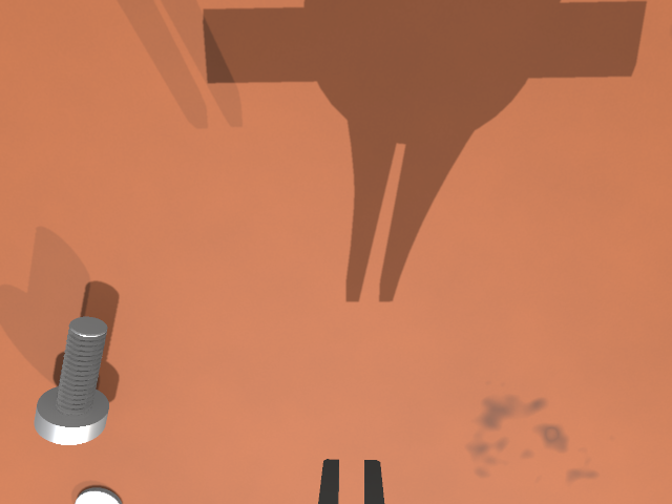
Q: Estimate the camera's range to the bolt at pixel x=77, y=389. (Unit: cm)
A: 18.7 cm
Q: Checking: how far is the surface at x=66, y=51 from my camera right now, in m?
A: 0.167 m
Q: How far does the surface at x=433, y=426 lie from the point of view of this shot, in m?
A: 0.210 m
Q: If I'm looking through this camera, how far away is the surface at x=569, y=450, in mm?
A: 213 mm
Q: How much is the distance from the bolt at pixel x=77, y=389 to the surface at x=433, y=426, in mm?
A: 125 mm
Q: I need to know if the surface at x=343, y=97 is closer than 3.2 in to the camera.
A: nope
